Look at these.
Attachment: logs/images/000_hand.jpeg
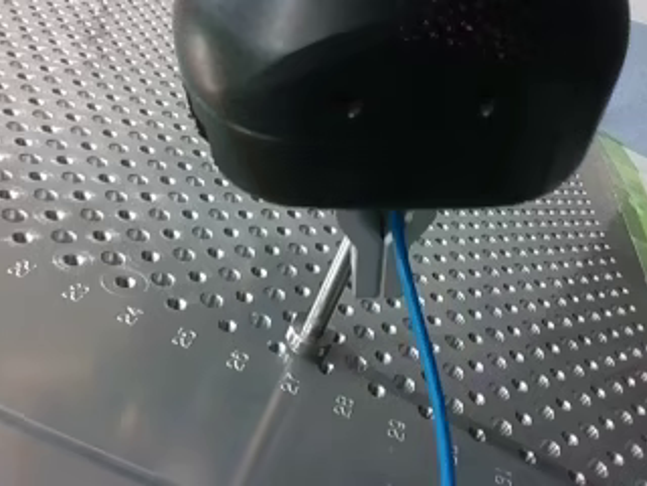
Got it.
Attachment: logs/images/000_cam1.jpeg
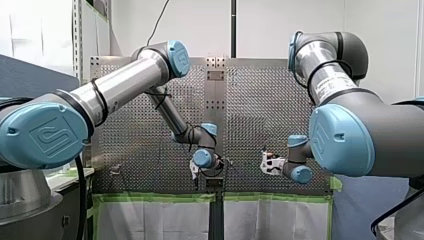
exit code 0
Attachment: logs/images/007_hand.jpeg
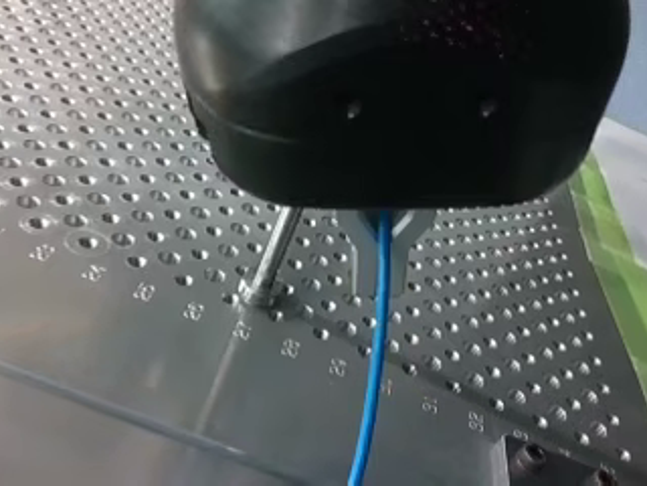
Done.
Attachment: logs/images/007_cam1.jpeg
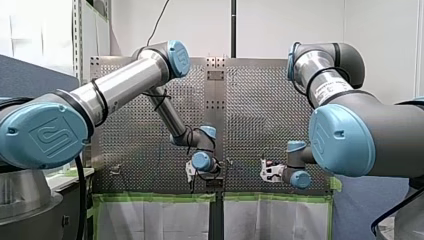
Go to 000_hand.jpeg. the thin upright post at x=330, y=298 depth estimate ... 21.8 centimetres.
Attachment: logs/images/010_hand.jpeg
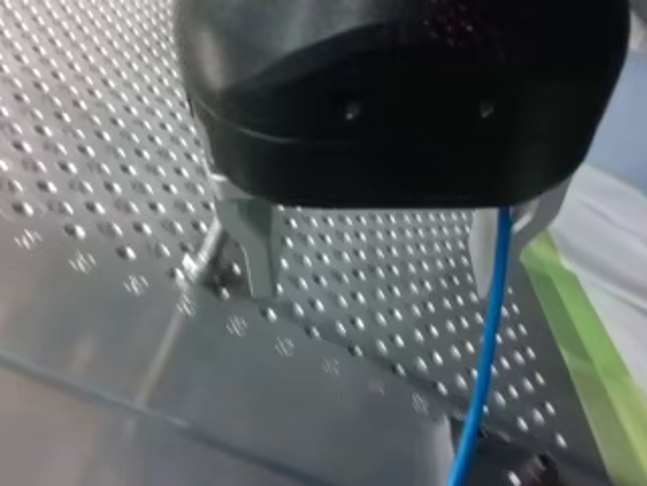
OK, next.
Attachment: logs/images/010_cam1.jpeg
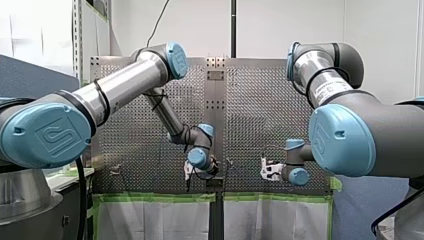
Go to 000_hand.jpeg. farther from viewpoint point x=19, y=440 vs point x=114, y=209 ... Point x=114, y=209.
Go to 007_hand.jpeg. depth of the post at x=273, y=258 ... 24.5 centimetres.
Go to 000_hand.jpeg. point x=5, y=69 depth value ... 32.9 centimetres.
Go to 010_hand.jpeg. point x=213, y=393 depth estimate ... 20.2 centimetres.
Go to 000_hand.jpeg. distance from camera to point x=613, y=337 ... 32.2 centimetres.
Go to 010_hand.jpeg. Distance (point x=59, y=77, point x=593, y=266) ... 40.2 centimetres.
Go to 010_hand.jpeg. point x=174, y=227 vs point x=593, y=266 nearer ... Point x=174, y=227.
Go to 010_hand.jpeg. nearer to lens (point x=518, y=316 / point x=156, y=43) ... Point x=518, y=316.
